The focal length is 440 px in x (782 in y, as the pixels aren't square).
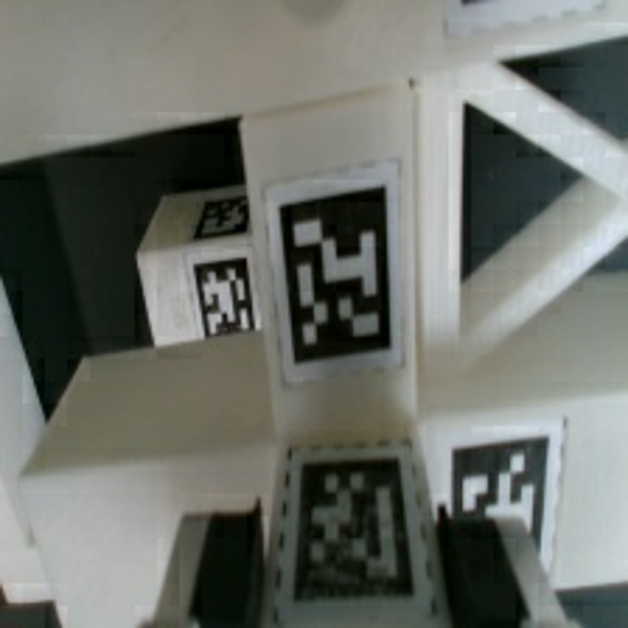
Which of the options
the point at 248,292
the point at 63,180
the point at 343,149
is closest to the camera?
the point at 343,149

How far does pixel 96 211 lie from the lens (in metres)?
0.195

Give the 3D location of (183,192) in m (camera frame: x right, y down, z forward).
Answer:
(-0.058, -0.028, 0.190)

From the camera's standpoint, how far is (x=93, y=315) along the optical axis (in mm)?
210

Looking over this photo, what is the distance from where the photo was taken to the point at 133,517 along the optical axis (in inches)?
4.12

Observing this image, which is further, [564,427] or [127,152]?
[127,152]

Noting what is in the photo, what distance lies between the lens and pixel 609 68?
0.167m

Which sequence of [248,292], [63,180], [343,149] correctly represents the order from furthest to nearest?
[63,180]
[248,292]
[343,149]

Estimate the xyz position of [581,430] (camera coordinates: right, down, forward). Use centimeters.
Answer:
(6.0, 1.6, 10.2)

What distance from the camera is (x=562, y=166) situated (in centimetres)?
17.7

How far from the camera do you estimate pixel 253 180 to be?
90mm

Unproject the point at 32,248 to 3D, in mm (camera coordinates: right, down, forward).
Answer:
(-130, -16, 202)

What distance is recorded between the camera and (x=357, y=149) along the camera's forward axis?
0.088 m

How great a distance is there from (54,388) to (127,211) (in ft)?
0.241

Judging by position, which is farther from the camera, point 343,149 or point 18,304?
point 18,304

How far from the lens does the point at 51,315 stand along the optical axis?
0.211 meters

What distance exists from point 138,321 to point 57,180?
0.048 metres

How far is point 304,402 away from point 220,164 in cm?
10.6

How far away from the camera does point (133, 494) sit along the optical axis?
105mm

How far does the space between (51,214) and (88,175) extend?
0.022 meters

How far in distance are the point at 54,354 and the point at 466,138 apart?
0.199 metres

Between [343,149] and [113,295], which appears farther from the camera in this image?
[113,295]
